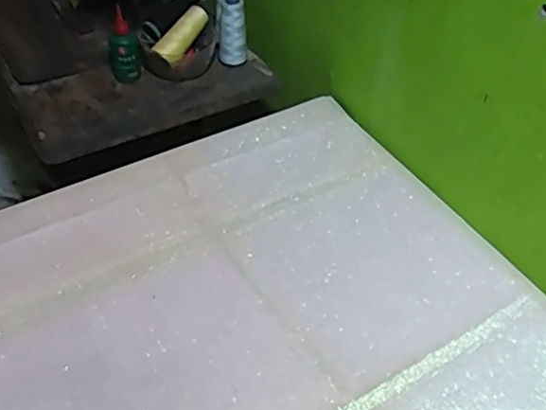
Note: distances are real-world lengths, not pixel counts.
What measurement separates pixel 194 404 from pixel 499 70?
1.554ft

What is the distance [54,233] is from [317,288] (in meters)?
0.325

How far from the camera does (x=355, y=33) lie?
33.86 inches

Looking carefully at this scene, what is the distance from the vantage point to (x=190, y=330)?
2.122ft

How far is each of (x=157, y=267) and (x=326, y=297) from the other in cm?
20.2

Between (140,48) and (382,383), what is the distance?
2.142 feet

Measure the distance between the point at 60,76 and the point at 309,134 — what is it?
43.0cm

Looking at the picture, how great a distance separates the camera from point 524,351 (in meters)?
0.644

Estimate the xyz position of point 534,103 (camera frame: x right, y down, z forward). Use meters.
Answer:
(0.274, -0.106, 0.625)

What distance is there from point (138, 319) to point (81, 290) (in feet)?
0.257

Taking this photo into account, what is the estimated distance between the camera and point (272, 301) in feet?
2.242

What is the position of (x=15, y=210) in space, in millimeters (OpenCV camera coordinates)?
(-320, 7, 750)

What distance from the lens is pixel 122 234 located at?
0.728 meters

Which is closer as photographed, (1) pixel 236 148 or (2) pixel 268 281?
(2) pixel 268 281

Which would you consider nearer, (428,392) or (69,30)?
(428,392)

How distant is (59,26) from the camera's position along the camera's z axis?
1.073 m

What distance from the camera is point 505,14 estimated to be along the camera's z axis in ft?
2.016

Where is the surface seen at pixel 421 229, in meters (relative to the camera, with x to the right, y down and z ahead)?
(0.190, 0.031, 0.763)

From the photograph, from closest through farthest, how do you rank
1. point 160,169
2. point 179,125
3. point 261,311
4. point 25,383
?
point 25,383
point 261,311
point 160,169
point 179,125

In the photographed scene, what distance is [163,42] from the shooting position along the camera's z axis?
0.949 meters

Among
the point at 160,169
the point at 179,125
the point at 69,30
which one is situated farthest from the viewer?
the point at 69,30

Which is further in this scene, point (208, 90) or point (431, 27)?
point (208, 90)

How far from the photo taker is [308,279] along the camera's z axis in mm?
710
